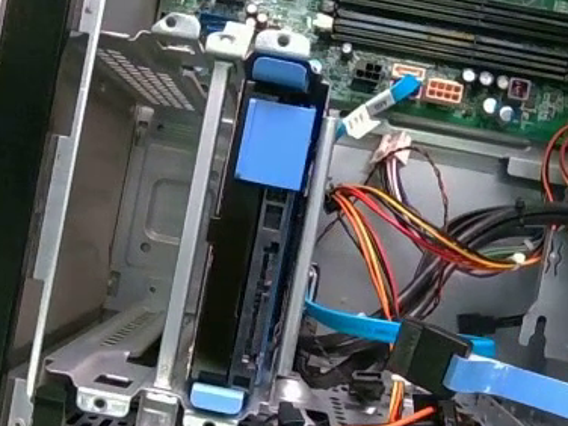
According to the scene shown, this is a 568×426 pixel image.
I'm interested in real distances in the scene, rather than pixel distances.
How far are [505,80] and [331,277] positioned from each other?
142mm

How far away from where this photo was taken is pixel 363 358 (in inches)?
10.94

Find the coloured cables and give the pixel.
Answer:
(408,236)

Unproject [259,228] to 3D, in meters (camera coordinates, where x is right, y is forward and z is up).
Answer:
(-0.008, 0.195, -0.005)

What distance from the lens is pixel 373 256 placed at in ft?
0.923

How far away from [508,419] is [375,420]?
0.081 m

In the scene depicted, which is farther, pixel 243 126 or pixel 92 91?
pixel 92 91

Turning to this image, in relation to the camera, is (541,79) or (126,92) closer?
(126,92)

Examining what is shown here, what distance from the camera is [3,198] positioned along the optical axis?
0.571 feet

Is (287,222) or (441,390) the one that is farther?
(287,222)

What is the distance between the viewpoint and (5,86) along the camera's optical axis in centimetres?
17.4

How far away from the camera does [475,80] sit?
0.330m

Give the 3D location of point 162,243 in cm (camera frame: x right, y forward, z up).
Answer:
(-7.1, 34.6, -1.8)

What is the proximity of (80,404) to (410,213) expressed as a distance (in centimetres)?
16.2

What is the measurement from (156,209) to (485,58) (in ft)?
0.661

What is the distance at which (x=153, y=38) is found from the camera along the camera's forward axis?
0.195m

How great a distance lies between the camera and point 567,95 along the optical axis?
334 millimetres

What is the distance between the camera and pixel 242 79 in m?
0.199
